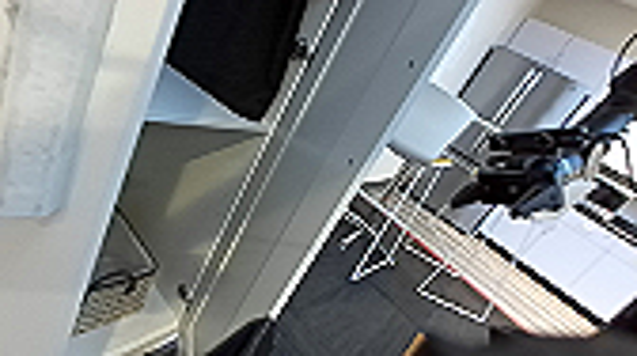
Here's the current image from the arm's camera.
### Estimate how far from the lens pixel (494, 312) is. Use a full sentence.
The camera sees pixel (494, 312) at a depth of 7.3 ft.

### What depth does the camera see pixel (483, 107) at? Use a full sentence.
From the viewpoint of this photo, pixel (483, 107) is 10.7 ft away.

### Find the distance between pixel (525, 54) and the camera. Use a full sentence.
From the viewpoint of this photo, pixel (525, 54) is 10.3 ft away.

### Range to pixel (324, 20)? Use a full sentence.
Pixel (324, 20) lies at roughly 2.0 ft from the camera.

### Quick one: depth of pixel (566, 17)? Use a full sentence.
From the lens, pixel (566, 17) is about 9.8 ft away.

### Checking: how far is pixel (566, 17) from pixel (483, 107)? Use a full sentence.
A straight line from pixel (566, 17) to pixel (483, 107) would be 3.3 ft long.

### If you measured straight from pixel (555, 47) to pixel (525, 54) with a ruler, what would you get? Use a full sentence.
Pixel (555, 47) and pixel (525, 54) are 0.8 ft apart.

### What's the distance from my viewpoint to pixel (453, 308)? Use a full sentence.
Along the camera's viewing axis, pixel (453, 308) is 6.7 ft out.

